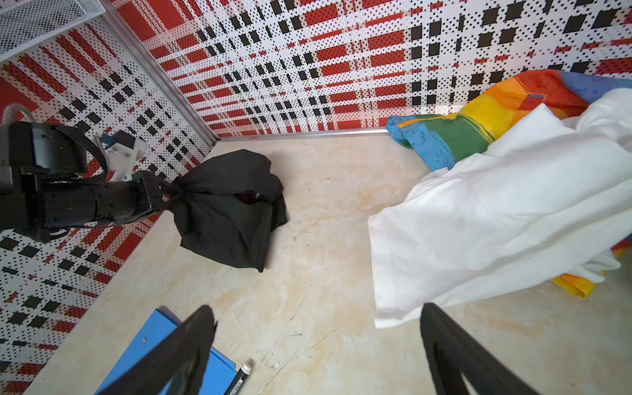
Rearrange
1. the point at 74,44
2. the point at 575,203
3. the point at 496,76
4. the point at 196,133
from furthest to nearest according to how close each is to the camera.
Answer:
the point at 196,133, the point at 74,44, the point at 496,76, the point at 575,203

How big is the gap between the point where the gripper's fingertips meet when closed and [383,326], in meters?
0.233

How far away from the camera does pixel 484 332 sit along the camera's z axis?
0.261 meters

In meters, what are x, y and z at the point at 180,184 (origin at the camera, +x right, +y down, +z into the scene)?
(-0.294, -0.017, 0.463)

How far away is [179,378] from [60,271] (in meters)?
0.711

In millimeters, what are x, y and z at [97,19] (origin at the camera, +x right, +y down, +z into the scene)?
(-545, -395, 539)

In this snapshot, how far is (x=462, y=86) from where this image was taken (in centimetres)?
45.0

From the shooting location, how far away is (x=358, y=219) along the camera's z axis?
408 mm

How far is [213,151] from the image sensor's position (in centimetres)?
74.7

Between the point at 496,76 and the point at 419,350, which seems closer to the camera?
the point at 419,350

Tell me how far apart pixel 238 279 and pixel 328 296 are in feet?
0.591

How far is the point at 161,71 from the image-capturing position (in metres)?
0.653

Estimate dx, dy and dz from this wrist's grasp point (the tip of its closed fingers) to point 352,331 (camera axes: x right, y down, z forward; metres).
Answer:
(0.046, 0.130, 0.212)

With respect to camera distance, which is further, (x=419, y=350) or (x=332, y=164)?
(x=332, y=164)

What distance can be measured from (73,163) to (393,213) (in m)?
0.458

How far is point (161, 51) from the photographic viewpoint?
0.603 m

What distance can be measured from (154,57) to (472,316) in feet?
2.967

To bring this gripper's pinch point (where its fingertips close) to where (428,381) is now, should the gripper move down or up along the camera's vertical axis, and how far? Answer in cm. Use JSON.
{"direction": "down", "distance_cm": 15.2}

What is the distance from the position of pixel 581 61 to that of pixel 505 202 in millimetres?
330

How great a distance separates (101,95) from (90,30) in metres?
0.137

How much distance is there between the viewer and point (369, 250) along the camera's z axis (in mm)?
368

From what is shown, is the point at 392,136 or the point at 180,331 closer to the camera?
the point at 180,331

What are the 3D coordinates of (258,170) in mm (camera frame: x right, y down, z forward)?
(-123, -42, 446)

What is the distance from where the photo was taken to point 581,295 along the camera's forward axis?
246mm

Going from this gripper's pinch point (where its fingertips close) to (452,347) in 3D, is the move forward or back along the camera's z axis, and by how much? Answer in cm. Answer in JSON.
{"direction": "back", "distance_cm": 2.1}

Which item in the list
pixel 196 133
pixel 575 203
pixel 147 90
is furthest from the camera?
pixel 196 133

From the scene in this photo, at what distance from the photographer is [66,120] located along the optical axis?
506mm
